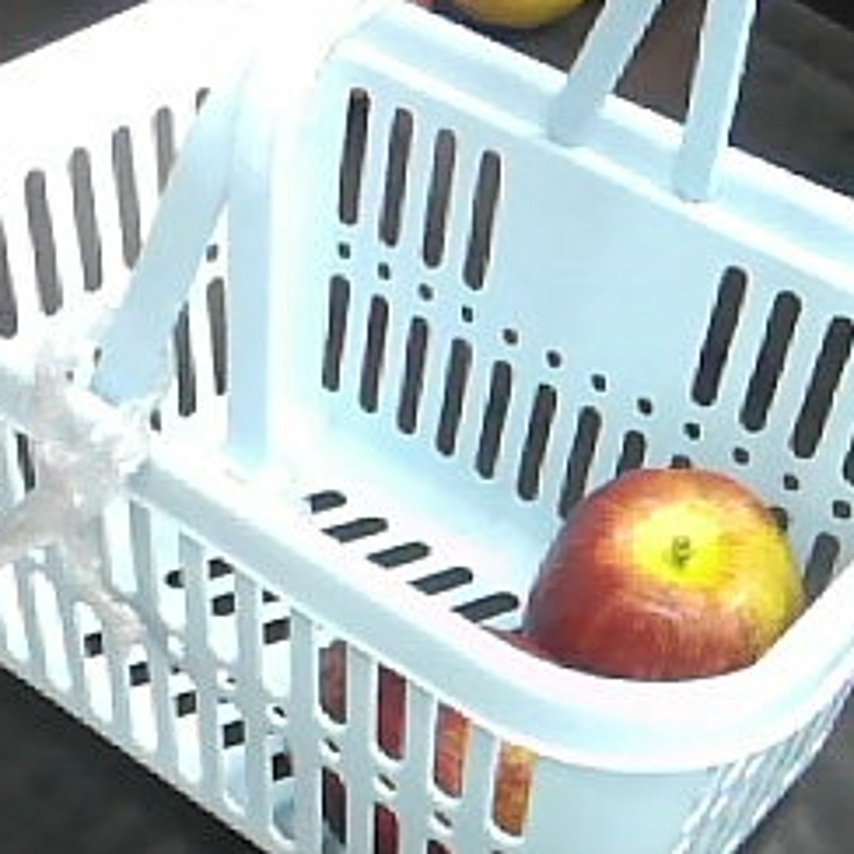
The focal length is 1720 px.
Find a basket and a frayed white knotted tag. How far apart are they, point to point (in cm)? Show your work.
Basket: pixel (278, 292), depth ≈ 32.1 cm
Frayed white knotted tag: pixel (82, 460), depth ≈ 34.8 cm
Gap across the image ≈ 5.0 cm
Depth gap = 34.8 − 32.1 = 2.7 cm
Straight-line distance = √(gap across the image² + depth gap²) = √(5.0² + 2.7²) = 5.7 cm
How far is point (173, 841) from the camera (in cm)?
47.0
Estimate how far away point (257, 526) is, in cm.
34.5
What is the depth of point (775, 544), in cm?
46.0
